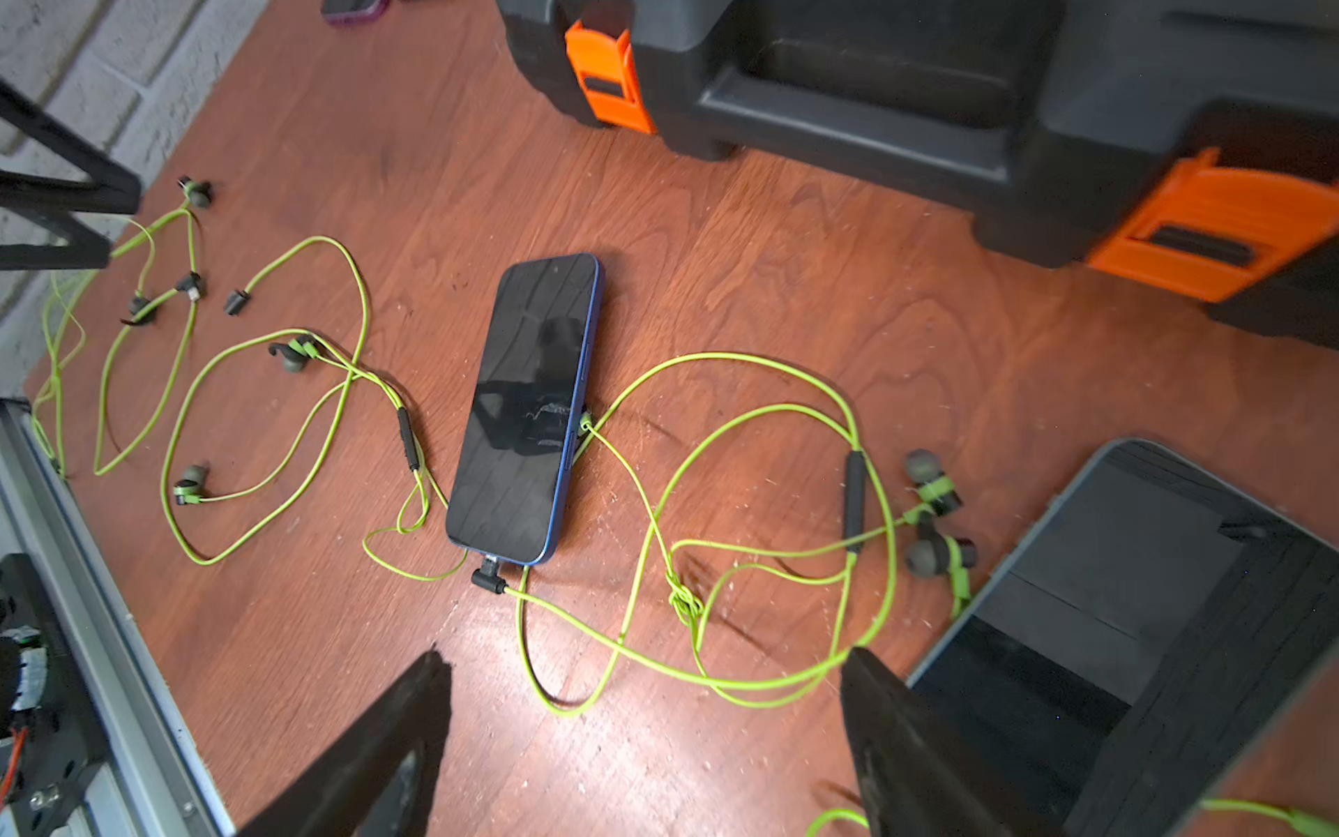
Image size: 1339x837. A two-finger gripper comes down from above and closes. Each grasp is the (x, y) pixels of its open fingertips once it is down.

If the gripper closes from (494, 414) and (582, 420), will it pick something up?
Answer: No

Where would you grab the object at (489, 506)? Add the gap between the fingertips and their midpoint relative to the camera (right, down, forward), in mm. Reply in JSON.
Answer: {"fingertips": [[466, 408], [616, 428]], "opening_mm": 90, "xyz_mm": [-56, 3, 240]}

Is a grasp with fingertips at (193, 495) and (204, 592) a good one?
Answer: No

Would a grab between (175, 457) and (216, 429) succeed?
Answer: No

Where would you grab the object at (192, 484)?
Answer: [[190, 446], [202, 533]]

